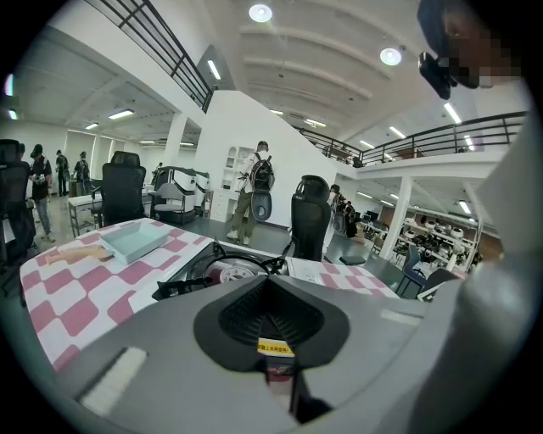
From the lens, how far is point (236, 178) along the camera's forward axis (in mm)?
3130

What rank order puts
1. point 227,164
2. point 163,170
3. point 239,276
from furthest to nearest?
point 227,164
point 163,170
point 239,276

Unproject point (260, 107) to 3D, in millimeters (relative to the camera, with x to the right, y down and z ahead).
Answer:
(-165, -2857, 2813)

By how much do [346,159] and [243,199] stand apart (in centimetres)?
480.0

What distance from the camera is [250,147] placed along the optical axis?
299.9 cm

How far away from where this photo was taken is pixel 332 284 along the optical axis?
0.382 metres

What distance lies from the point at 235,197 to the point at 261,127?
1933 mm

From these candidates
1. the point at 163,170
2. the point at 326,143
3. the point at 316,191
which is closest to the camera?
the point at 316,191

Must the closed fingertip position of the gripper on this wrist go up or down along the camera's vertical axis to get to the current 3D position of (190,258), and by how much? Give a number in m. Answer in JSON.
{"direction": "down", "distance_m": 0.043}

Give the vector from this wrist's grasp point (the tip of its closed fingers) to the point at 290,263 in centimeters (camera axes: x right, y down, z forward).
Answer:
(5.5, 7.9, 21.6)

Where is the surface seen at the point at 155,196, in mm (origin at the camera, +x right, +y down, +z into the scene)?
(-1235, -196, 1142)

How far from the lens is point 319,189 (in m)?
0.768

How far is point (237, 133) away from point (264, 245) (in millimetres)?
2819

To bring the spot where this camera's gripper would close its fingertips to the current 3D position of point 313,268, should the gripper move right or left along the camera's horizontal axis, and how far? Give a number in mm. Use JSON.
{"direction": "right", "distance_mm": 117}

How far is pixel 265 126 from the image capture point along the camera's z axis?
2.917 metres

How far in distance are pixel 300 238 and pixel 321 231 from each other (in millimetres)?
301

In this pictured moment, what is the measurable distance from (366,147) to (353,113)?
1.694 m

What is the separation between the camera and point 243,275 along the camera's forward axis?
9.54 inches

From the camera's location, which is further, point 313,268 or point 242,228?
point 242,228

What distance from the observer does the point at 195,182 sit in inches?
95.37

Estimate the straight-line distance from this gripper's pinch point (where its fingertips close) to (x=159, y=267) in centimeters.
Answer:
35.2

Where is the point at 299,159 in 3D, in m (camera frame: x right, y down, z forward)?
(0.833, -1.415, 3.122)

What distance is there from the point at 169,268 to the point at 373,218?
6.587 metres

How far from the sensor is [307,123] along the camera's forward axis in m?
5.245

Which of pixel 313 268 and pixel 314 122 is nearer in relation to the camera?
pixel 313 268

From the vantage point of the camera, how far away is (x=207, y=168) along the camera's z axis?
3.041m

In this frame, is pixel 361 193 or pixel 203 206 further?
pixel 361 193
